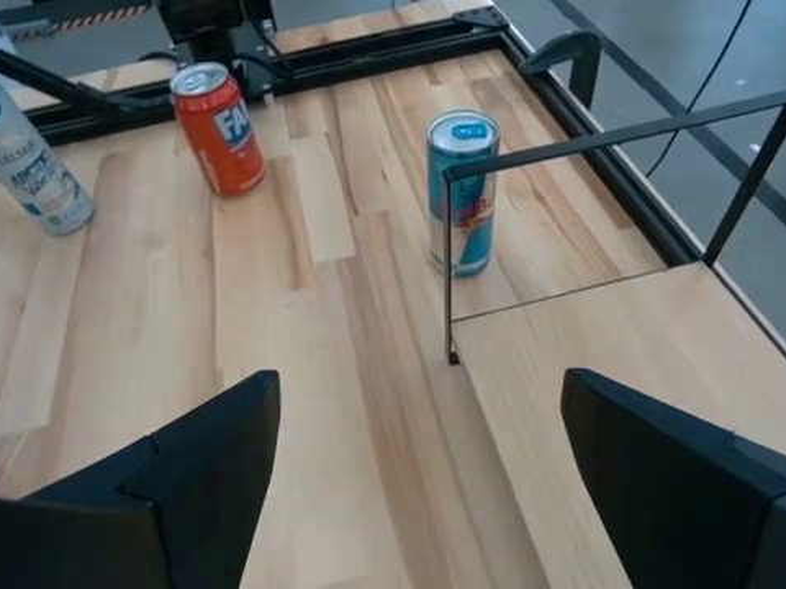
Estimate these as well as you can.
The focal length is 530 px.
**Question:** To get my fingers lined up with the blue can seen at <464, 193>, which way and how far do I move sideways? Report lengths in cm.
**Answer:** 5 cm right

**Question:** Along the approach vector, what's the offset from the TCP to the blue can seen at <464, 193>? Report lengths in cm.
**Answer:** 30 cm

